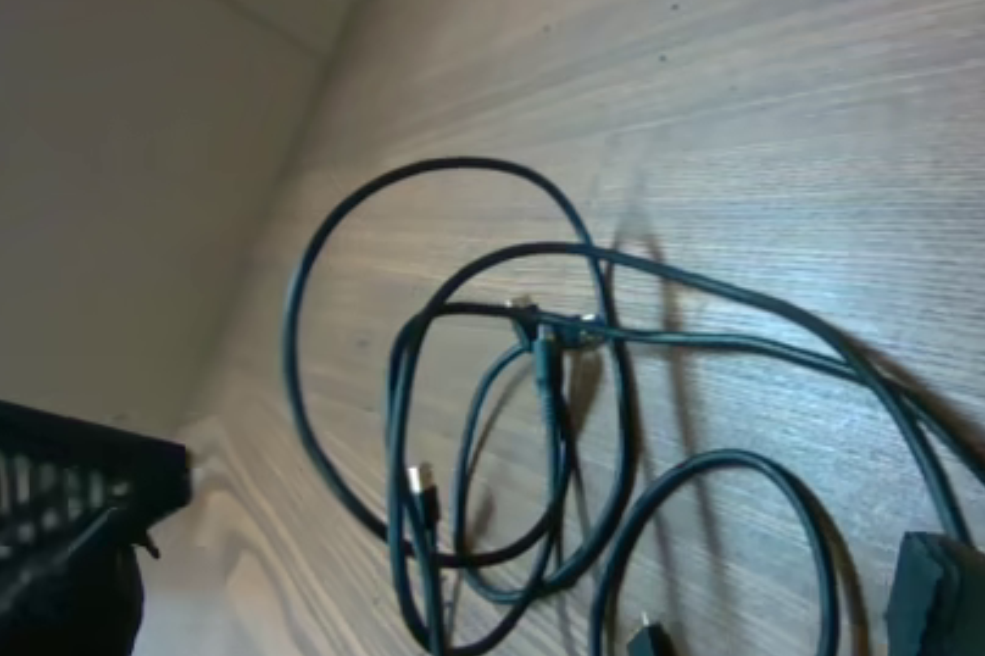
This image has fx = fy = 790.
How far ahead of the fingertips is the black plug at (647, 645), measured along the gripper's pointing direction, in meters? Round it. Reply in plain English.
Measured along the approach axis, the fingertips are short of the black plug at (647, 645) by 0.13 m.
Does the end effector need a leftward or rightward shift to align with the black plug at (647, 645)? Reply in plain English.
Horizontally, the black plug at (647, 645) is offset from the gripper to the right.
